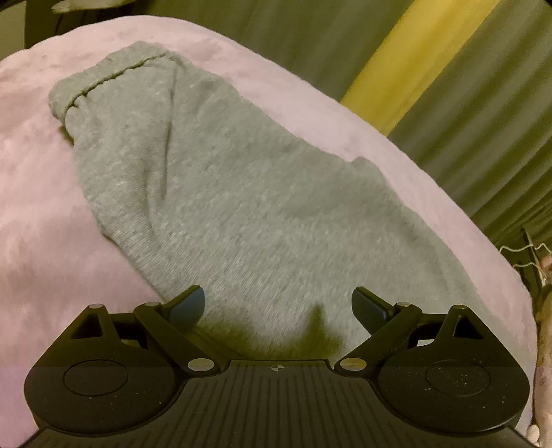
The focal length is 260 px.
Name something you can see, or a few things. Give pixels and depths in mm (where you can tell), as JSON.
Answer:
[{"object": "grey sweatpants", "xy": [224, 192], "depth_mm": 203}, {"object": "pink fleece blanket", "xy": [35, 206]}]

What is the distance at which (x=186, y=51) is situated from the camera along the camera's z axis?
1.107 ft

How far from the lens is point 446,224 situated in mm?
411

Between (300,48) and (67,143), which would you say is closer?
(67,143)

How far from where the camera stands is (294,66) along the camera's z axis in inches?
39.21

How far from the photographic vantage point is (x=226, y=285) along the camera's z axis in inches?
6.45

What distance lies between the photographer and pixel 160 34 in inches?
13.45

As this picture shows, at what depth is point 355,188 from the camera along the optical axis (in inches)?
9.74

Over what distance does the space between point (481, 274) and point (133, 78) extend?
25.84 inches

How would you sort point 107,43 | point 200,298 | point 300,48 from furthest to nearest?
point 300,48 > point 107,43 > point 200,298

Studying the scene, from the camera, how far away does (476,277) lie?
1.250 feet

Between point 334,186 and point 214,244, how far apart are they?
0.429 feet

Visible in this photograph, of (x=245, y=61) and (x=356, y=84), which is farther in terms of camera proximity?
(x=356, y=84)

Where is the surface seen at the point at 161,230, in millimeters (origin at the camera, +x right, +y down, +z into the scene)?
(-70, 3, 152)

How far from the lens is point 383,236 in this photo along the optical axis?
0.24m

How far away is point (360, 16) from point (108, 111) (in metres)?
1.05

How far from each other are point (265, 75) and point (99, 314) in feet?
1.44

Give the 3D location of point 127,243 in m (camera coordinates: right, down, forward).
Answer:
(-0.085, 0.011, 0.132)
